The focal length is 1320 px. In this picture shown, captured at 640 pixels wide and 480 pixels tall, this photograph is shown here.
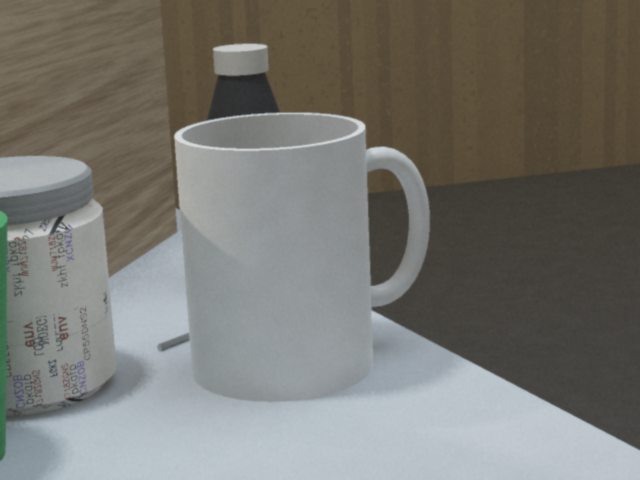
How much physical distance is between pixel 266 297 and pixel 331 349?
0.039 meters

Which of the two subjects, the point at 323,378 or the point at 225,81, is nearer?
the point at 323,378

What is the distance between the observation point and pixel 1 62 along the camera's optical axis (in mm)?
650

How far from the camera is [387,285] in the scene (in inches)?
24.91

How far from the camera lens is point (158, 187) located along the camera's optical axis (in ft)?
2.730

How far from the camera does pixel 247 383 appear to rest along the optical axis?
0.581 m

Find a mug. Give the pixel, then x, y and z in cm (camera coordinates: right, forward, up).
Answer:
(285,252), at (-1.5, 56.3, -0.5)

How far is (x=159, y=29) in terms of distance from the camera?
0.824m

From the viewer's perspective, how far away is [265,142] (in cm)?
63.3

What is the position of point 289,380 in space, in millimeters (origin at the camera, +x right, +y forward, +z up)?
(-13, 578, -62)

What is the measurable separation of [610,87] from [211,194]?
4.343 metres

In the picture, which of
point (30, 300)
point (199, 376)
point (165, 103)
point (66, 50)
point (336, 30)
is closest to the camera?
point (30, 300)

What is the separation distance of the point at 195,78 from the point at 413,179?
3.755 metres

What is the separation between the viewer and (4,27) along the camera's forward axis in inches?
25.63

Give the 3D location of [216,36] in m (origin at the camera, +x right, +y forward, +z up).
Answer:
(-0.338, 4.300, 0.665)

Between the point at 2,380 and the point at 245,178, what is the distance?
129 millimetres

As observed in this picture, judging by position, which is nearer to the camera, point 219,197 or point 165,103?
point 219,197

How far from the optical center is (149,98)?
2.670ft
